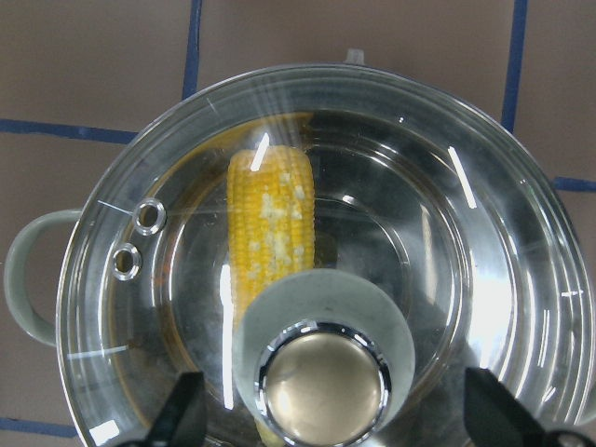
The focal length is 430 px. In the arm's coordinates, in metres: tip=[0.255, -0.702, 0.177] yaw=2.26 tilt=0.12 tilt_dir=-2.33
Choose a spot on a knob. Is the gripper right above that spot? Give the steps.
Knob: pixel (324, 372)
Where the gripper would land: (331, 379)
Gap right in the image ~ -0.003 m
Gap up in the image ~ 0.009 m
Image right, in the arm's axes = (cos(yaw), sin(yaw)) = (cos(2.26), sin(2.26)) = (-0.636, 0.772)
Image up, in the arm's axes = (-sin(yaw), cos(yaw)) = (-0.772, -0.636)
Move = gap right * image right + gap up * image up = -0.003 * (-0.636, 0.772) + 0.009 * (-0.772, -0.636) = (-0.005, -0.008) m
Goal = tip + move = (0.255, -0.702) + (-0.005, -0.008) = (0.250, -0.710) m
Length of the move = sqrt((-0.005)**2 + (-0.008)**2) = 0.009 m
Lined up (within 0.02 m)? 0.009 < 0.02, so yes
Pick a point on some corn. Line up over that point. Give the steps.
Corn: pixel (269, 224)
Where the gripper would land: (331, 379)
Gap right in the image ~ -0.028 m
Gap up in the image ~ 0.058 m
Image right, in the arm's axes = (cos(yaw), sin(yaw)) = (cos(2.26), sin(2.26)) = (-0.636, 0.772)
Image up, in the arm's axes = (-sin(yaw), cos(yaw)) = (-0.772, -0.636)
Move = gap right * image right + gap up * image up = -0.028 * (-0.636, 0.772) + 0.058 * (-0.772, -0.636) = (-0.027, -0.059) m
Goal = tip + move = (0.255, -0.702) + (-0.027, -0.059) = (0.228, -0.761) m
Length of the move = sqrt((-0.027)**2 + (-0.059)**2) = 0.065 m
Lined up already (within 0.02 m)? 0.065 >= 0.02, so no
